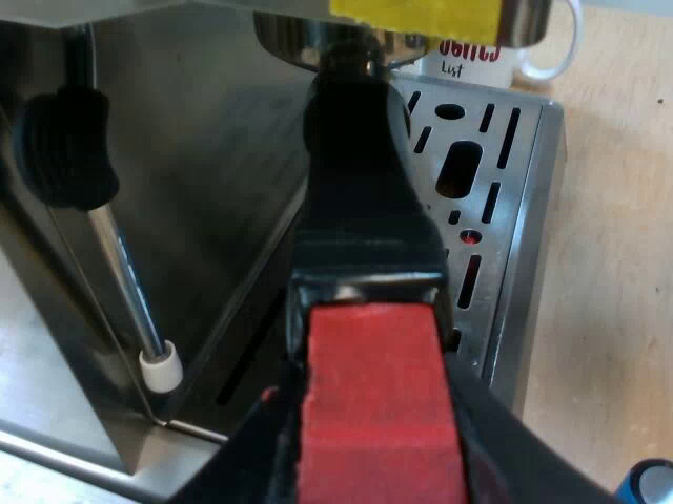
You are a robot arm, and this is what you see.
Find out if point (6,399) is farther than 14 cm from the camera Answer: Yep.
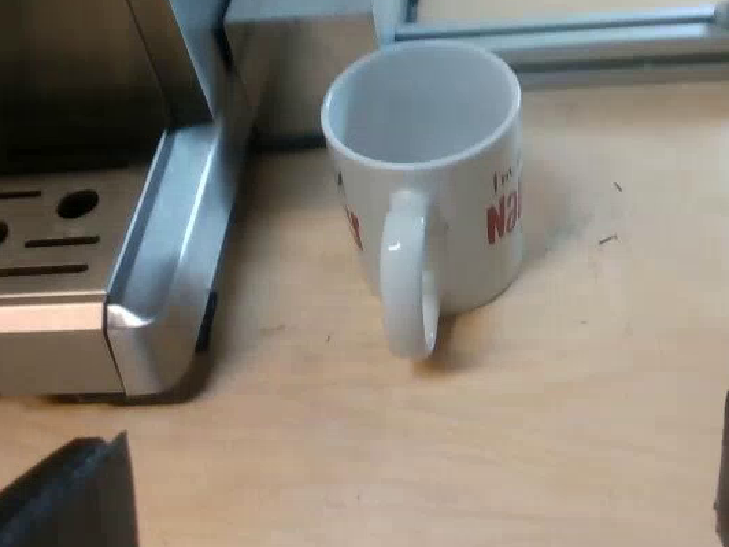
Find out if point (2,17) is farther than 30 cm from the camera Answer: Yep.
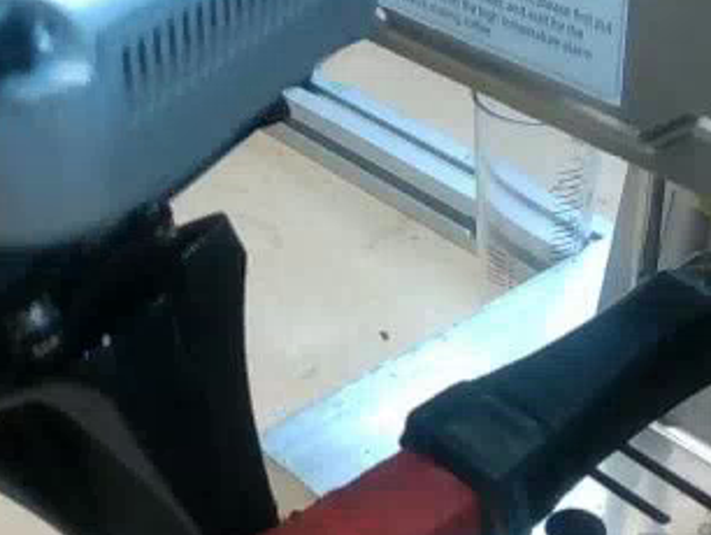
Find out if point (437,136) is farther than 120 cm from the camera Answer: Nope.
